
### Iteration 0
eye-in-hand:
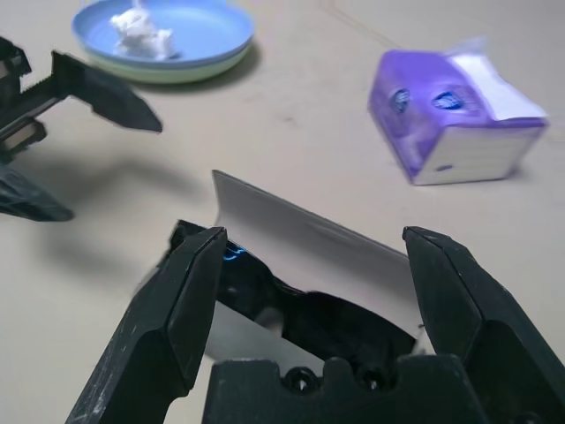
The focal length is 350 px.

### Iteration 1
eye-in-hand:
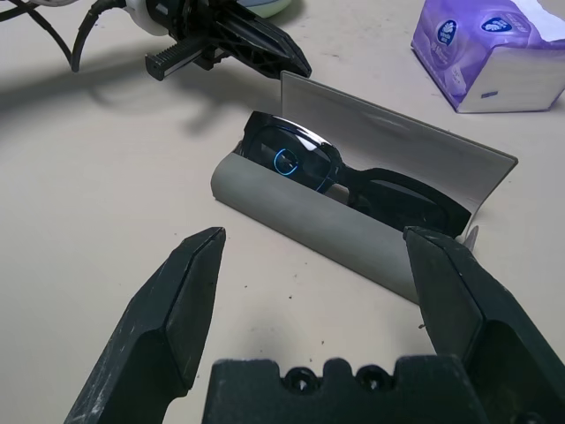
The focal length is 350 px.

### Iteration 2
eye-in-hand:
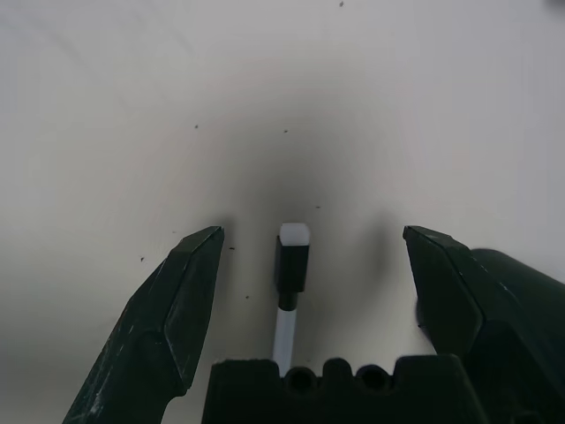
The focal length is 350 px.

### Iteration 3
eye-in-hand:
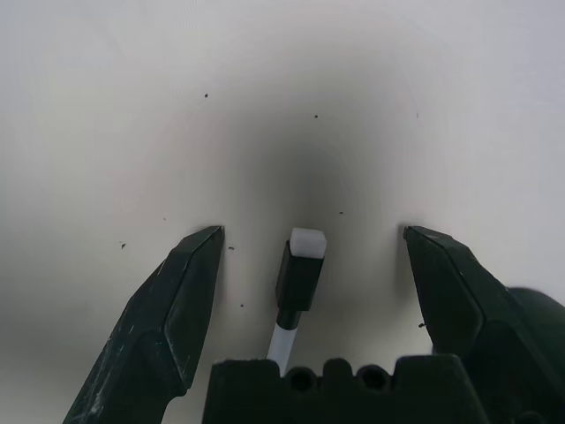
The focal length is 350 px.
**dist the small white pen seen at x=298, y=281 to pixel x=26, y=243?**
9.1 cm

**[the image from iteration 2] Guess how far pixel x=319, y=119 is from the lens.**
13.6 cm

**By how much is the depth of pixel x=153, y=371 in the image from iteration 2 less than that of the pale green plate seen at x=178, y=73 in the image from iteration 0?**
25.9 cm

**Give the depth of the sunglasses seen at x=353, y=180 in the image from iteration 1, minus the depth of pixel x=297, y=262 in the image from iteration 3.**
8.6 cm

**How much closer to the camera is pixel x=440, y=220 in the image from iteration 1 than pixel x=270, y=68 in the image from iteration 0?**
21.4 cm

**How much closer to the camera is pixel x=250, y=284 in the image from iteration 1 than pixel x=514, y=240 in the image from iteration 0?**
8.0 cm

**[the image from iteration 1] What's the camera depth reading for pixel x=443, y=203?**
19.7 cm

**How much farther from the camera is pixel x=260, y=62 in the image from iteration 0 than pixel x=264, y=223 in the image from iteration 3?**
29.8 cm

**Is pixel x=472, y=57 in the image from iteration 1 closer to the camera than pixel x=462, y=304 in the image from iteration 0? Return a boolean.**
false

